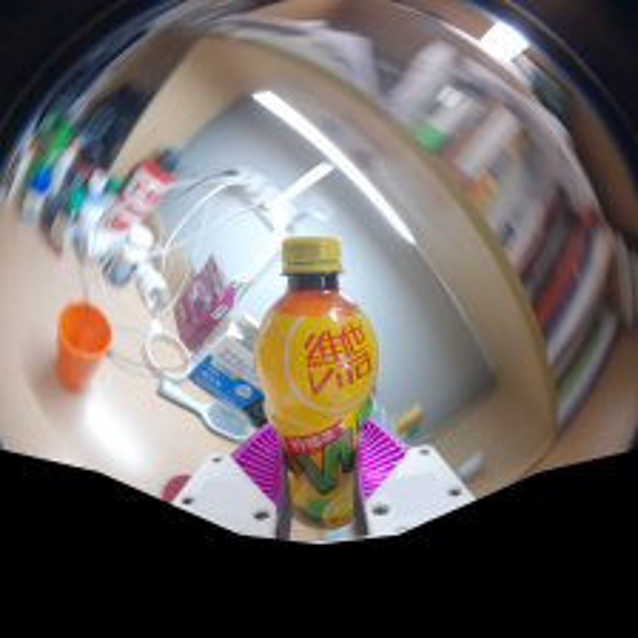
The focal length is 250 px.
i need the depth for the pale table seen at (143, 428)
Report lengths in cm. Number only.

24.3

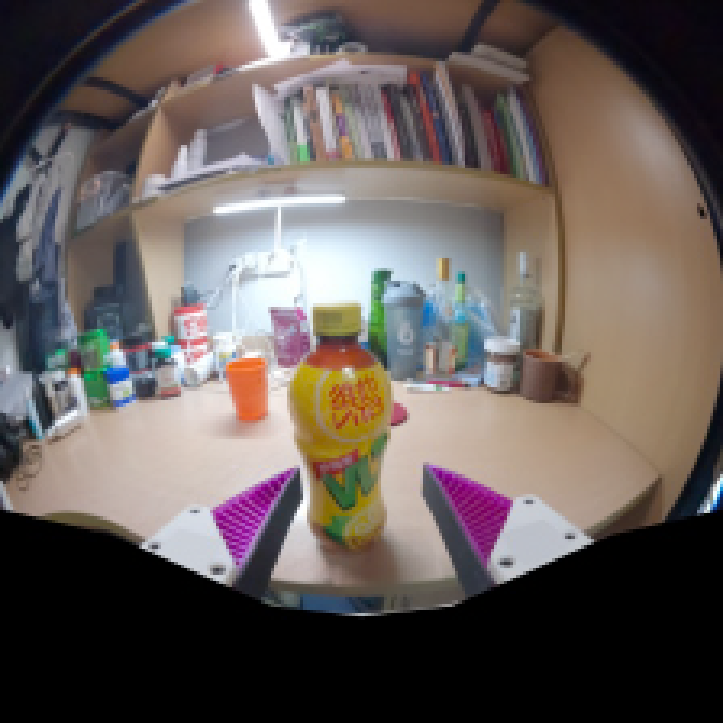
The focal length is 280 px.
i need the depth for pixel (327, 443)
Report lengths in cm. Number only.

16.3

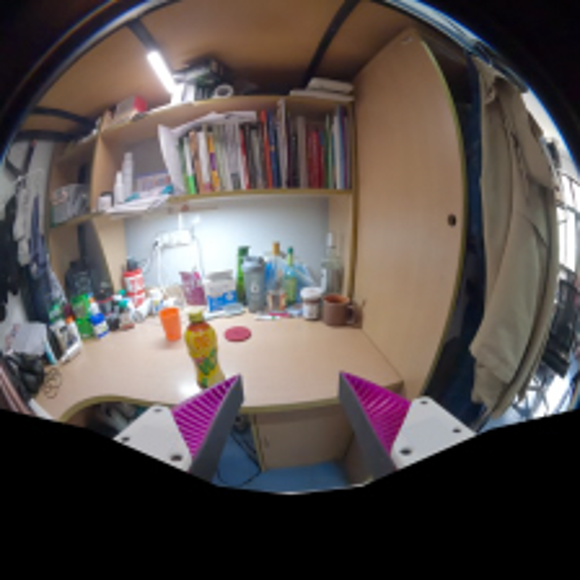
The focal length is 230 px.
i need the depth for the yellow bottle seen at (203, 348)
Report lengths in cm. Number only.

41.2

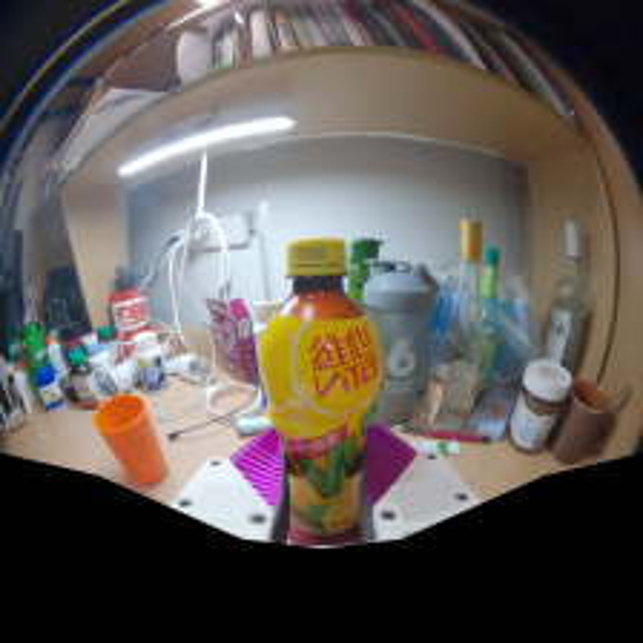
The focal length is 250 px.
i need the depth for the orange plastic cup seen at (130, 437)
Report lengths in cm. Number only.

16.9

